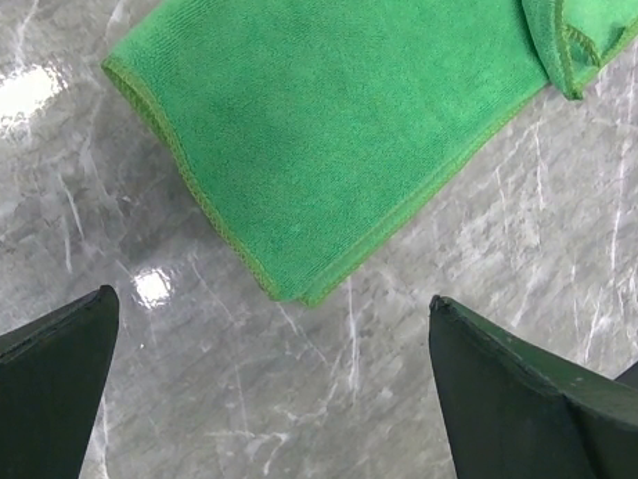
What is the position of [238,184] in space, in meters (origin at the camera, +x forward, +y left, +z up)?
(0.244, 0.036, 0.025)

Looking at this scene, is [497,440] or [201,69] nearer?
[497,440]

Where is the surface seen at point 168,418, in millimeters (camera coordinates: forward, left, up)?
(258, 73, -87)

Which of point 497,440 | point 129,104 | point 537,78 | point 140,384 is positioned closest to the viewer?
point 497,440

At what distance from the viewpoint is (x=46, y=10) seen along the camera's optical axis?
0.681ft

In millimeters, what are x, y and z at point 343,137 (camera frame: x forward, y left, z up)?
(263, -12, 49)

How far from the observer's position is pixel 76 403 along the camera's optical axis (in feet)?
0.392

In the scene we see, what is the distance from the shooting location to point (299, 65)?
247 millimetres

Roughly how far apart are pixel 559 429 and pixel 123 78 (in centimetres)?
18.8

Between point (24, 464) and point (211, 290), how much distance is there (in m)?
0.160

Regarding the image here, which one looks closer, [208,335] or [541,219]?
[208,335]

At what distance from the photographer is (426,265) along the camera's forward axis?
30.6cm

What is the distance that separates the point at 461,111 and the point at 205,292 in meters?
0.162

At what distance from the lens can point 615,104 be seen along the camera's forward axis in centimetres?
34.6

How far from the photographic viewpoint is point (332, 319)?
0.287 metres

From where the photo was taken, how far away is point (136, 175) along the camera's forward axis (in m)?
0.232

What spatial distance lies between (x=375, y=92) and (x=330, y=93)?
25 mm

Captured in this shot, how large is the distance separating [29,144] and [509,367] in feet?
0.656

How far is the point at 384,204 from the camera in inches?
10.98

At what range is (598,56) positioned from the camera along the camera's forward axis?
0.305 meters

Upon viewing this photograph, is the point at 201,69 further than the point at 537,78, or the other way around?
the point at 537,78

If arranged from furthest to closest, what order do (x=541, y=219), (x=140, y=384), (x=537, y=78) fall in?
(x=541, y=219) > (x=537, y=78) > (x=140, y=384)

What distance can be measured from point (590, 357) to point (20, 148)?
0.368 meters
